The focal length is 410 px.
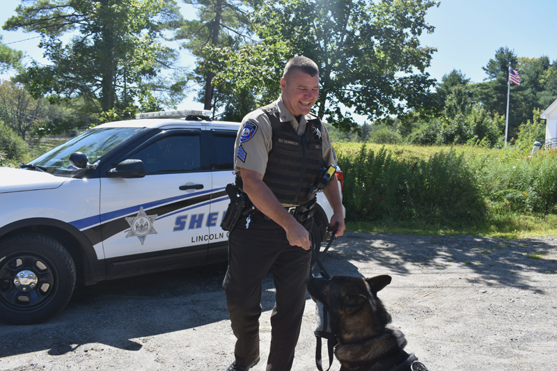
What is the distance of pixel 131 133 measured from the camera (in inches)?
164

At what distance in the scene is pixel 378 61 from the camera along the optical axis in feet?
39.5

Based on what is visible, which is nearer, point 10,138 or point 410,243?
point 410,243

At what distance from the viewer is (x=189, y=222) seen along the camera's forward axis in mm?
4219

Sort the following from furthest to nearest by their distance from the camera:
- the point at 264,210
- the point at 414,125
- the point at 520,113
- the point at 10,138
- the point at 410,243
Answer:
1. the point at 520,113
2. the point at 414,125
3. the point at 10,138
4. the point at 410,243
5. the point at 264,210

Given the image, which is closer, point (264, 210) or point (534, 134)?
point (264, 210)

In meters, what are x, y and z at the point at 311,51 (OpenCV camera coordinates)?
(0.95, -3.85, 11.67)

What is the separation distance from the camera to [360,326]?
2234 mm

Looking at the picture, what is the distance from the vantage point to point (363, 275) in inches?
204

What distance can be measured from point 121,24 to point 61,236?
9.49m

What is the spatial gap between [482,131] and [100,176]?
35914 millimetres

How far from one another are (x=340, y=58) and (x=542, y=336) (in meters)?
9.81

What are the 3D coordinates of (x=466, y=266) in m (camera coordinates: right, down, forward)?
(2.69, 1.16, 5.79)

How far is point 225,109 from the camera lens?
21.8 meters

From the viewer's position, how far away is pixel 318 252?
15.6 feet

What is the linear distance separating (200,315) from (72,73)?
14.6m

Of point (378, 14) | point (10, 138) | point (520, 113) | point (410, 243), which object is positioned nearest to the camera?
point (410, 243)

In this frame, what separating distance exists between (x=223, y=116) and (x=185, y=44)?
5296mm

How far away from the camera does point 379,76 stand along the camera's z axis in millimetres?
12008

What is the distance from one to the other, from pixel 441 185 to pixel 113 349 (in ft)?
28.4

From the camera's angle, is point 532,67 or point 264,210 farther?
point 532,67

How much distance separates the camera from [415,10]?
39.7ft

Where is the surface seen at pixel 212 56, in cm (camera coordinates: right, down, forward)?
(-237, -462, 1448)
